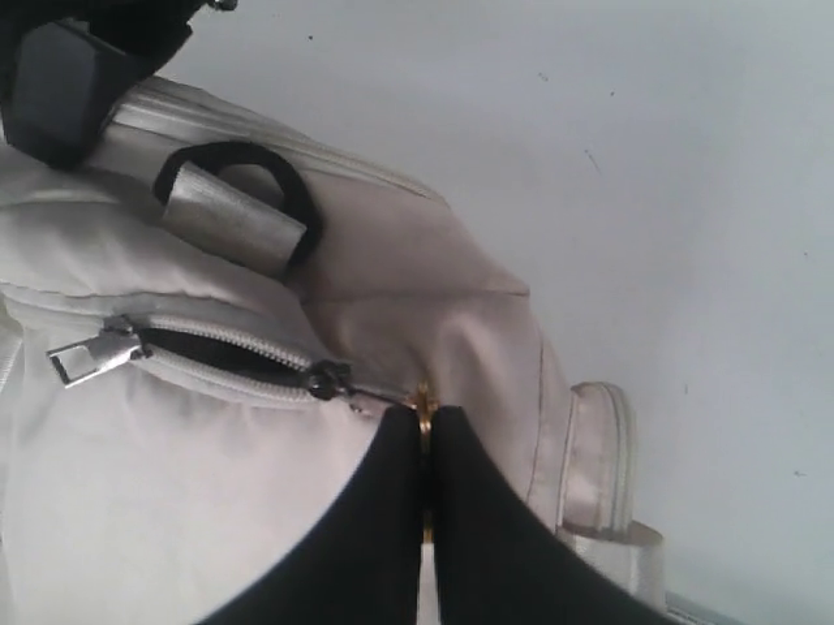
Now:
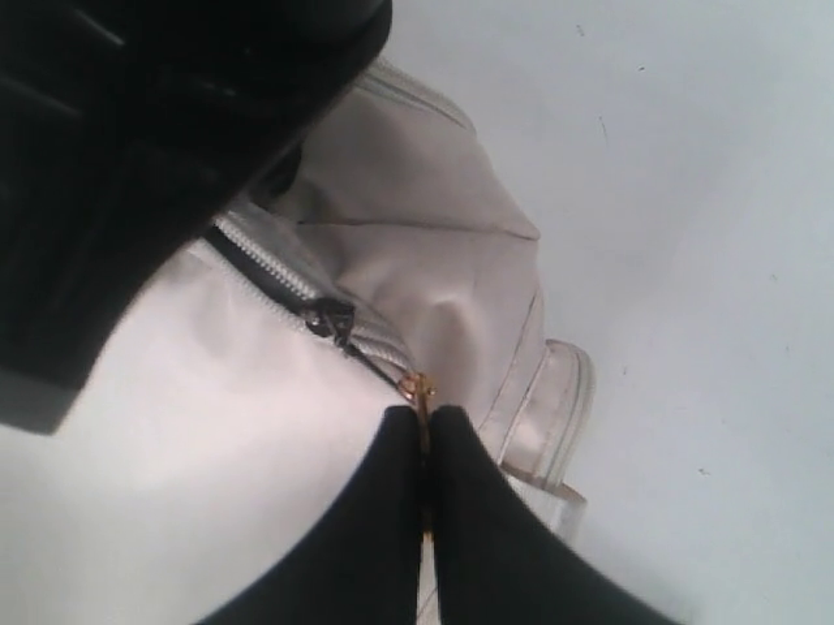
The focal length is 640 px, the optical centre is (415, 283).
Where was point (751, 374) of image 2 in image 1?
[809, 361]
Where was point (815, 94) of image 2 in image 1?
[791, 70]
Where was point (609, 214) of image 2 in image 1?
[619, 238]
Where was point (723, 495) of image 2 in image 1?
[818, 493]
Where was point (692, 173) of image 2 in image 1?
[691, 178]
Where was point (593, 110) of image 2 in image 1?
[577, 144]
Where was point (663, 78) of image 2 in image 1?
[637, 97]
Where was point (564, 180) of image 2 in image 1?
[567, 217]
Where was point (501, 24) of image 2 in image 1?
[469, 91]
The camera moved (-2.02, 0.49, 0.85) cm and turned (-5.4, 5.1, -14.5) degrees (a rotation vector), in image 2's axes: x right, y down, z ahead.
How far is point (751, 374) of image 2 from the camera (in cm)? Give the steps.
Match in image 1: (809, 361)
Lens distortion: small
Corrected for the turn = (809, 361) rotated by (5.4, -5.1, 14.5) degrees = (708, 382)
Shift in x = 708 - 751 = -43 px
Pixels from centre = 708 - 415 = 293 px
Depth = (focal length * move right - pixels from centre * move ahead) / shift = (640 * (-2.02) - 293 * 0.85) / (-43) = (-1292.8 - 249.05) / (-43) = -1541.85 / (-43) = 35.9 cm
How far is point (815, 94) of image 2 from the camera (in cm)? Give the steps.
Match in image 1: (791, 70)
Lens distortion: small
Corrected for the turn = (791, 70) rotated by (5.4, -5.1, 14.5) degrees = (775, 107)
Shift in x = 775 - 815 = -40 px
Pixels from centre = 775 - 415 = 360 px
Depth = (focal length * move right - pixels from centre * move ahead) / shift = (640 * (-2.02) - 360 * 0.85) / (-40) = (-1292.8 - 306) / (-40) = -1598.8 / (-40) = 40.0 cm
